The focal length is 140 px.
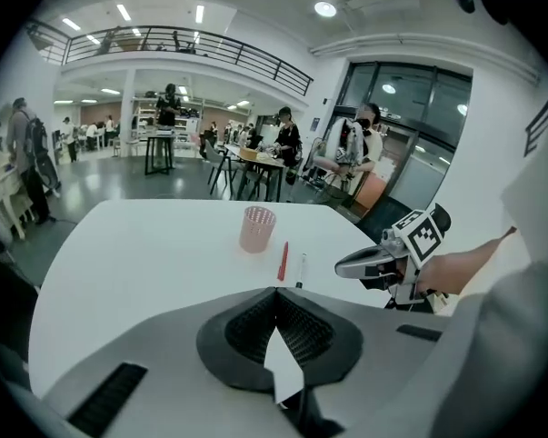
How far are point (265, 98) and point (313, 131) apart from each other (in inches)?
78.74

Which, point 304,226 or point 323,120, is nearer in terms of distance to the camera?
point 304,226

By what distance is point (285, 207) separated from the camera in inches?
26.32

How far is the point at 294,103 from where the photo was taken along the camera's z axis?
3.854 metres

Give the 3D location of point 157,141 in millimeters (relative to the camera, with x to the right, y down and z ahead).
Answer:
(-2365, -1592, 2080)

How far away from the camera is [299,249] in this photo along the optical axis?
43.3 centimetres

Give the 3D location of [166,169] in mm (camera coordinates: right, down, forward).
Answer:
(-2071, -965, 2182)

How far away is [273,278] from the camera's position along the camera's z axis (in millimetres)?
314

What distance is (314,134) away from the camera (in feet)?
12.937

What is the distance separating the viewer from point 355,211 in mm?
3357

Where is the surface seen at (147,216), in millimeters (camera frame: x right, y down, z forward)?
(-390, -8, 337)

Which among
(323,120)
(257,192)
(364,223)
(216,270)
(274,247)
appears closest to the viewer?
(216,270)

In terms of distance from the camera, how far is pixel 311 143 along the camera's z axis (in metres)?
4.107

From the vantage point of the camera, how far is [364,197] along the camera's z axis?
313.5 cm

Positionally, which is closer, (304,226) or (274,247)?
(274,247)

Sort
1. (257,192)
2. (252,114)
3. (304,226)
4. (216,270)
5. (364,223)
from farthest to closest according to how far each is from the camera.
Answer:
(252,114), (257,192), (364,223), (304,226), (216,270)

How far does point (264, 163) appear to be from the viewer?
62.54 inches

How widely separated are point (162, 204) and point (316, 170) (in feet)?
15.107

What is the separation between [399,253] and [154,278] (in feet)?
1.486

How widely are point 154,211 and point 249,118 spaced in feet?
20.093

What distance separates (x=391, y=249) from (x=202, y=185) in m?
2.611

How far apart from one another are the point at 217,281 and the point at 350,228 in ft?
2.285

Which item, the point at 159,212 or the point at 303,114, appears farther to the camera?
the point at 303,114
